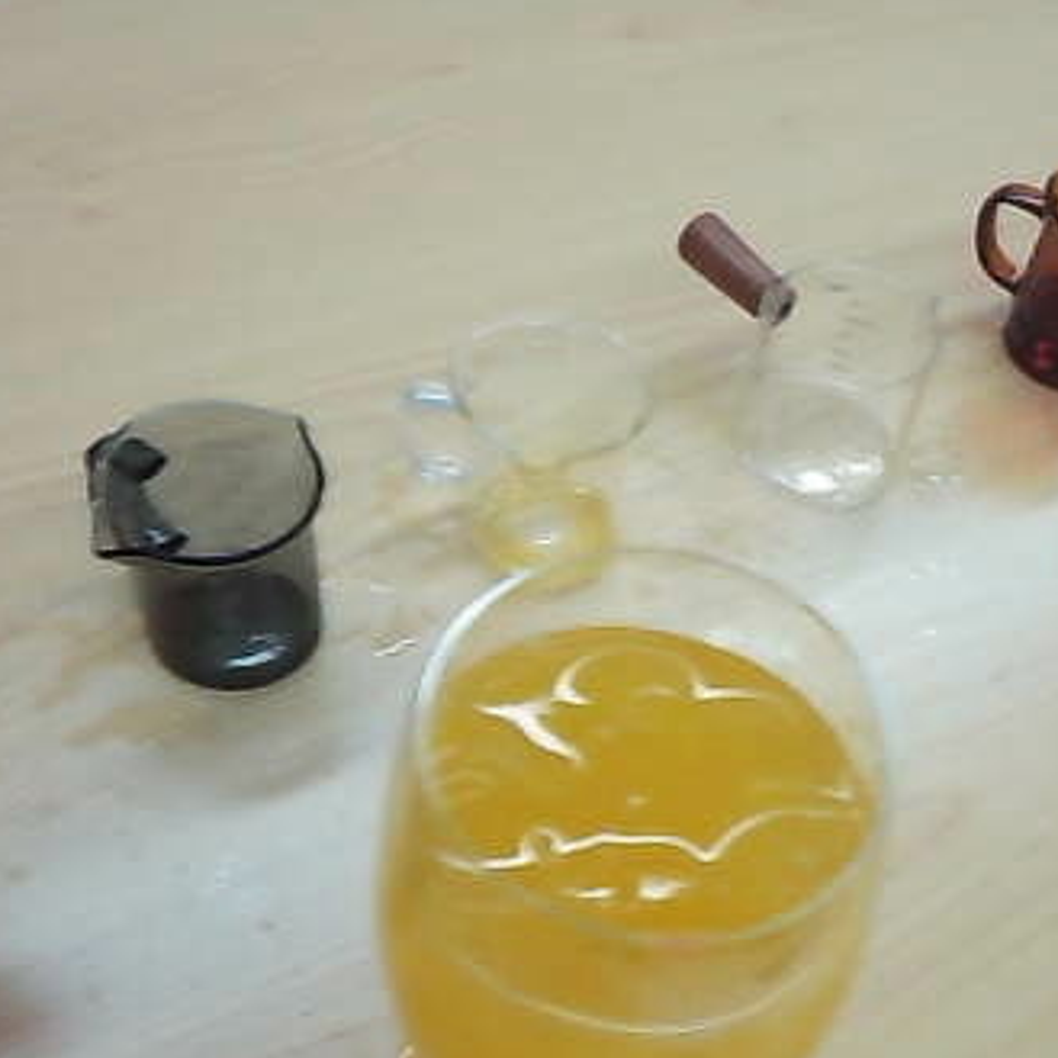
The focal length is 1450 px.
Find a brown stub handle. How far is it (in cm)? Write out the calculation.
Pixel: (718, 252)
Endpoints: (688, 224), (782, 317)
Span in pixels = sqrt((782 - 688)**2 + (317 - 224)**2) = 132 px
True span ~ 4.8 cm
Depth = focal length * true span / span in pixels = 1450 * 4.8 / 132 = 52.7 cm
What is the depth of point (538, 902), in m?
0.19
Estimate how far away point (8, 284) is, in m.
0.50
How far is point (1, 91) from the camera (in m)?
0.56
